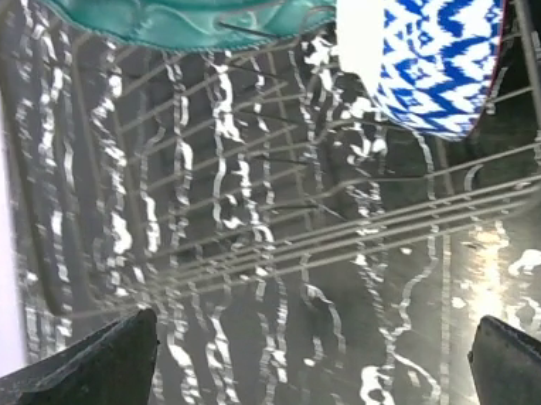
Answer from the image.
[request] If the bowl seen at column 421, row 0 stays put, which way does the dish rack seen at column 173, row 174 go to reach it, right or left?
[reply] right
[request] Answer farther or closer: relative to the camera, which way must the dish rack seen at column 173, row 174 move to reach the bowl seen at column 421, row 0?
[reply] closer
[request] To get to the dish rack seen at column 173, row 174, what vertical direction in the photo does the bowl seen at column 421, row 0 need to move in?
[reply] down
